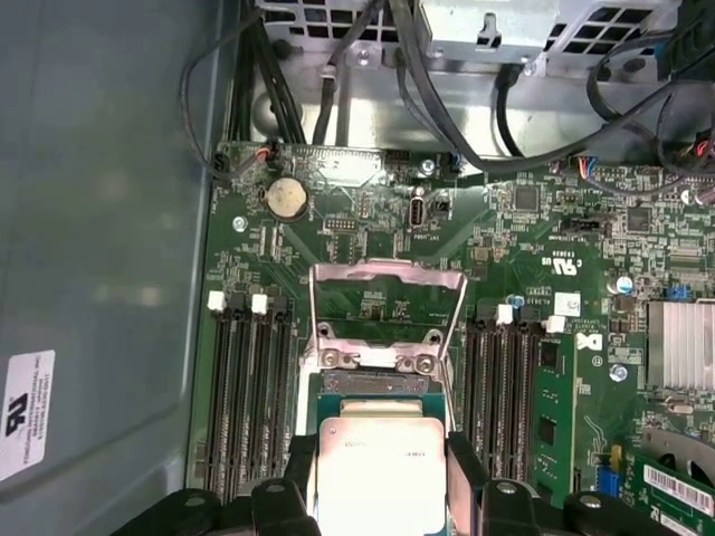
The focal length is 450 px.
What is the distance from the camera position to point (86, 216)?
132mm

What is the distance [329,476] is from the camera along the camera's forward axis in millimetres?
146

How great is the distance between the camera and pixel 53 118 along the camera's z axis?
0.115 m

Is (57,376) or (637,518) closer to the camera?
(637,518)

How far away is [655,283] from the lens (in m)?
0.223

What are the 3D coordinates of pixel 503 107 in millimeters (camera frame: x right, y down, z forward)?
(80, -89, 239)

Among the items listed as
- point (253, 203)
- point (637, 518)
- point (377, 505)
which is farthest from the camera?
point (253, 203)

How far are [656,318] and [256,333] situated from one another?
19.7 centimetres

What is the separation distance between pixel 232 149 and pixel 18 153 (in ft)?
0.432

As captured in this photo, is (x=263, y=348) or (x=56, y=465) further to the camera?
(x=263, y=348)

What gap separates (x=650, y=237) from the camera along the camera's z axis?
8.88 inches

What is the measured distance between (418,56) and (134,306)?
5.57 inches

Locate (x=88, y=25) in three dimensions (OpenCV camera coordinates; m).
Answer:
(-0.077, -0.072, 0.127)

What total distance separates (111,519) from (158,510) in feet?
0.270

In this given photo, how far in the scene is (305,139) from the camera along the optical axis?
24.5cm

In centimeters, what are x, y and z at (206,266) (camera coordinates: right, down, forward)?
(-7.6, -0.3, 22.6)

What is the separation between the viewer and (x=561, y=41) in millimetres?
230

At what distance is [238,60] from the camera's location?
24.6cm

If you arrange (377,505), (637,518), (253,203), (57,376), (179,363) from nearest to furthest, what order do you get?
(637,518)
(57,376)
(377,505)
(179,363)
(253,203)

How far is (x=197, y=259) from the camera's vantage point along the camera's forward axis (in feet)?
0.720

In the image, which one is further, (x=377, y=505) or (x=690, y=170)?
(x=690, y=170)

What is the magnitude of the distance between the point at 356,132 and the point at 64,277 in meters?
0.168

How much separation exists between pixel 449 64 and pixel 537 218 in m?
0.099
